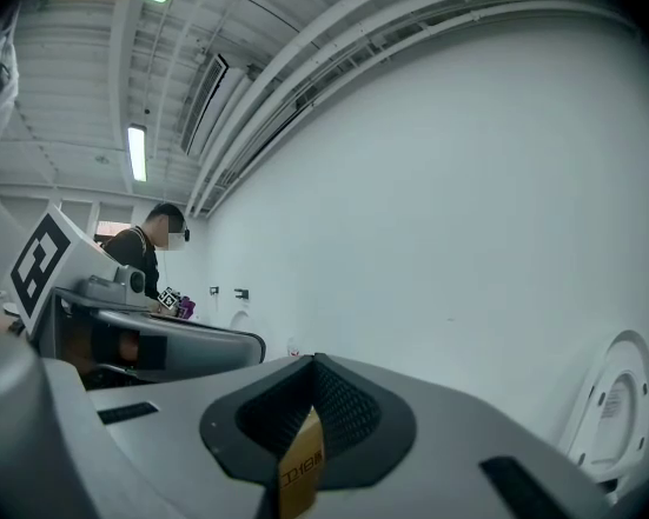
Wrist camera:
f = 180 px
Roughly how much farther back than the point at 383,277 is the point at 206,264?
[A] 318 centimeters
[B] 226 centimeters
B
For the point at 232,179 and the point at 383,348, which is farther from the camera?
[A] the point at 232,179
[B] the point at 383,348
A
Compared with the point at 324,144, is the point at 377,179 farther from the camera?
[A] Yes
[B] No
B
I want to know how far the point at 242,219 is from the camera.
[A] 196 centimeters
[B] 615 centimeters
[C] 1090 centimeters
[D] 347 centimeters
A
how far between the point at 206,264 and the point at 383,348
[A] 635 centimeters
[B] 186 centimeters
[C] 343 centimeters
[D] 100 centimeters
C
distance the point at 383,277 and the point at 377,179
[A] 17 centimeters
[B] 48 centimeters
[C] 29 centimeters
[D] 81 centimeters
B
